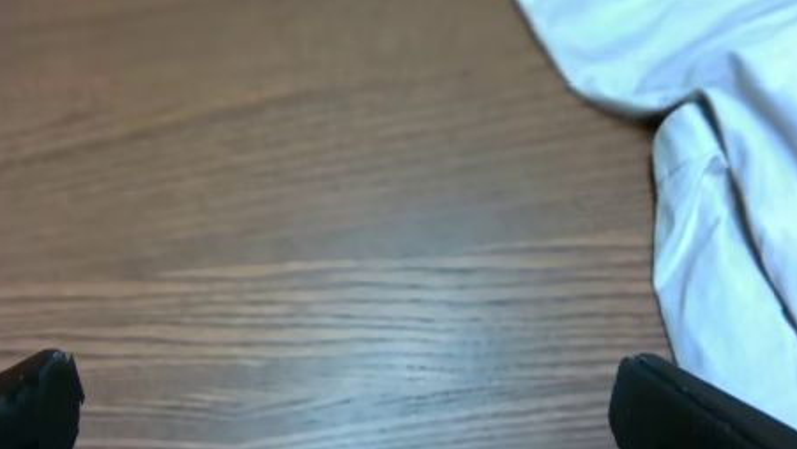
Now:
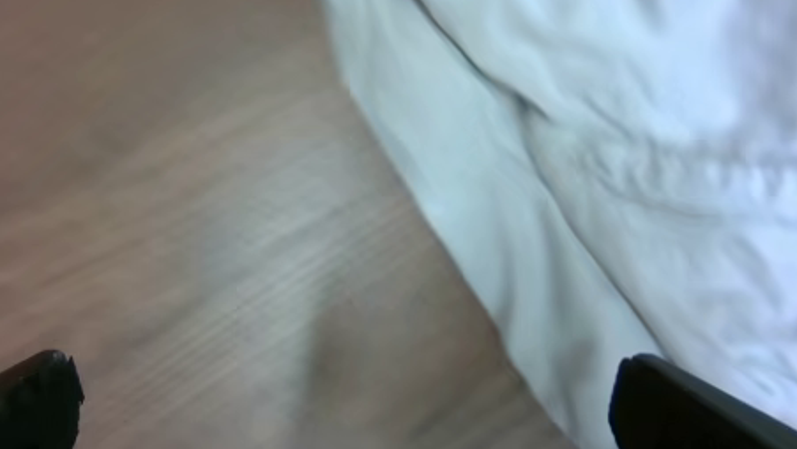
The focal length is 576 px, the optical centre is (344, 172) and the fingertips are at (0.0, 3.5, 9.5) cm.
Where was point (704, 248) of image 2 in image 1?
out of view
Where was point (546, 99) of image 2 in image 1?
out of view
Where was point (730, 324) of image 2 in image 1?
out of view
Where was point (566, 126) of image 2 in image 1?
out of view
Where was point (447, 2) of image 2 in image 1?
[783, 254]
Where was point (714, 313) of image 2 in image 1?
out of view
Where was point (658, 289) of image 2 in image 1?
out of view
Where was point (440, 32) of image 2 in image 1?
[764, 276]
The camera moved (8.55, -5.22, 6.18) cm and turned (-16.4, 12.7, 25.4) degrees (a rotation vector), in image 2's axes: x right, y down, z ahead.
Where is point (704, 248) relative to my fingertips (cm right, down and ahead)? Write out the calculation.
In image 1: out of view, so can't triangulate
Depth ≈ 22.6 cm
Right of the camera ≈ 14.3 cm
Down from the camera ≈ 3.0 cm
From the fingertips = (right, down, depth) − fingertips = (14.3, 3.0, 22.6) − (0.0, 3.5, 9.5) = (14.3, -0.5, 13.1) cm
Is that point where the fingertips would close? no
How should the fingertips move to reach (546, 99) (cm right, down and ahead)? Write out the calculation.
In image 1: out of view, so can't triangulate
Depth ≈ 24.3 cm
Right of the camera = (x − centre x) × depth / focal length = (546 − 344) × 24.3 / 576 = 8.5 cm
Down from the camera = (y − centre y) × depth / focal length = (99 − 172) × 24.3 / 576 = -3.1 cm
From the fingertips = (right, down, depth) − fingertips = (8.5, -3.1, 24.3) − (0.0, 3.5, 9.5) = (8.5, -6.6, 14.8) cm
Is that point where the fingertips would close? no
